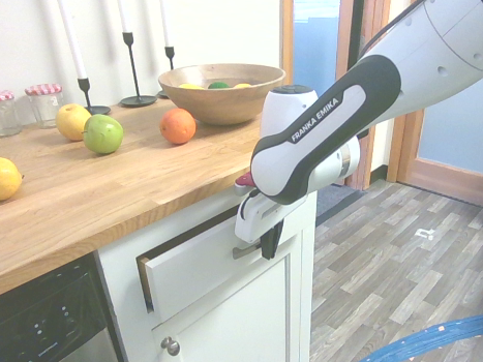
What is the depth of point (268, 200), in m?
0.693
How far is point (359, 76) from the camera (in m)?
0.441
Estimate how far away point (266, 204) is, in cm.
69.1
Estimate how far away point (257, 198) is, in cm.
68.5
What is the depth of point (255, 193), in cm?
67.5
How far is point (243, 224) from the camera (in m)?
0.684
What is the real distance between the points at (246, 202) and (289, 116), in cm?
15.4
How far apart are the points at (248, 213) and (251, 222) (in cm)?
1.7
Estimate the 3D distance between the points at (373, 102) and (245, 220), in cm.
31.6
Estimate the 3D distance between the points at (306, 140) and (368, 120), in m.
0.083
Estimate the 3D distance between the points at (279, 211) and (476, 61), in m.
0.418
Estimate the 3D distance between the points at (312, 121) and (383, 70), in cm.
10.1
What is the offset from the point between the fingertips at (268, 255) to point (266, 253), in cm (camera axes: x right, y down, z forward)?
-0.4, -0.6, -1.3
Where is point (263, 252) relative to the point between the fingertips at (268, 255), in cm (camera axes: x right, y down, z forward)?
-1.0, -0.7, -0.8
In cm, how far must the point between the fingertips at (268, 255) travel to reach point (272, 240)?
5.5
